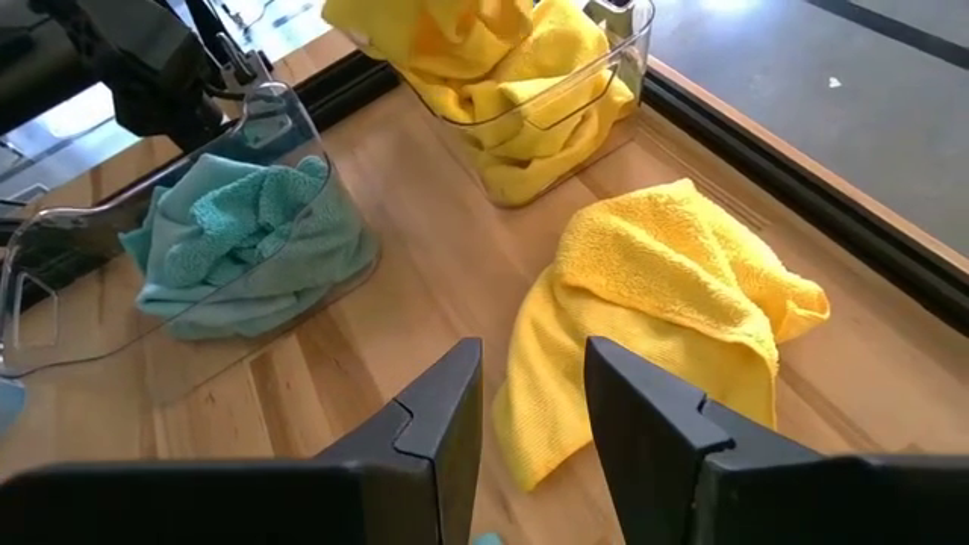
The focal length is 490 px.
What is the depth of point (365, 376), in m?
0.367
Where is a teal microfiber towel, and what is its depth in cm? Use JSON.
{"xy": [253, 236], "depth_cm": 36.2}
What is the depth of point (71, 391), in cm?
43.2
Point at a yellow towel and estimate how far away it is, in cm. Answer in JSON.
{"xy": [663, 280], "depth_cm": 31.7}
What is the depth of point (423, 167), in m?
0.469
